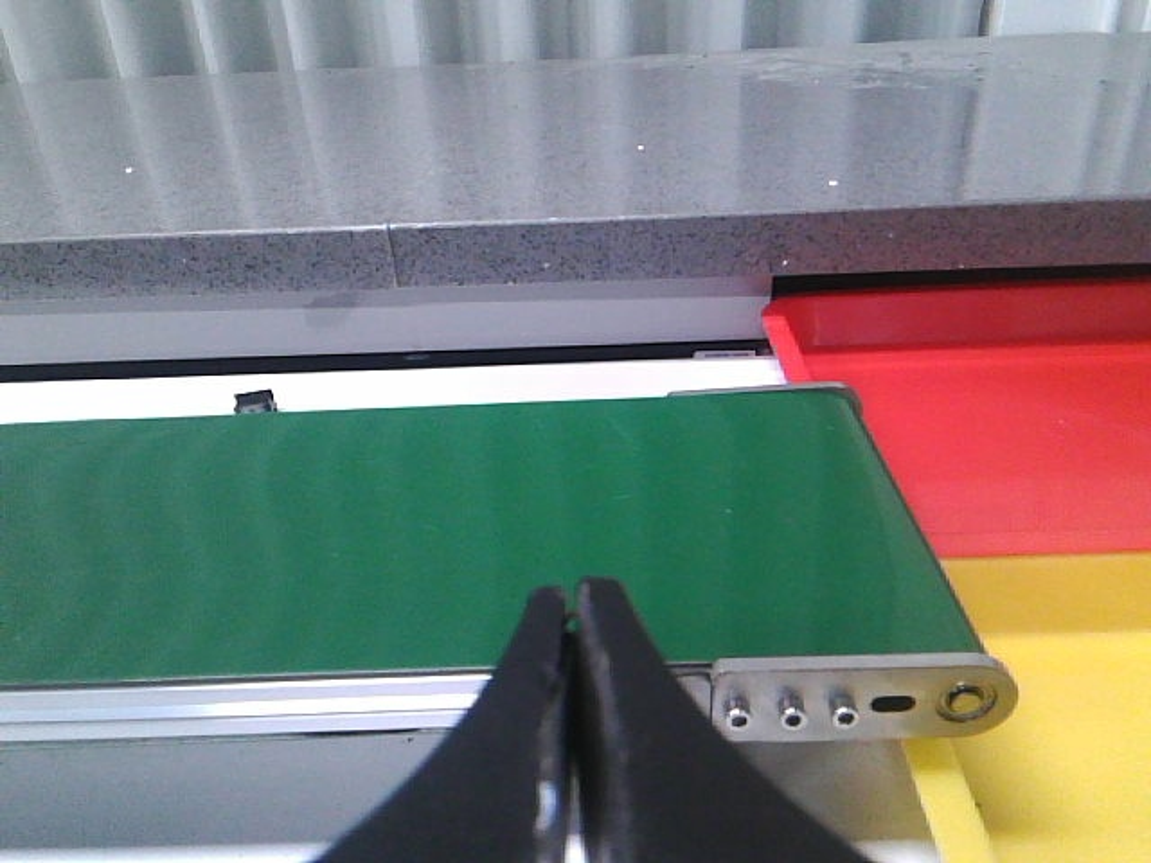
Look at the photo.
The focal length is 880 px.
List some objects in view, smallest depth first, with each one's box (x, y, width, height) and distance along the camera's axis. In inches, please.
1. yellow tray: [905, 552, 246, 311], 10.9 in
2. green metal-framed panel: [0, 388, 982, 299], 11.5 in
3. red tray: [764, 277, 387, 279], 18.3 in
4. small black clip: [234, 390, 43, 24], 19.9 in

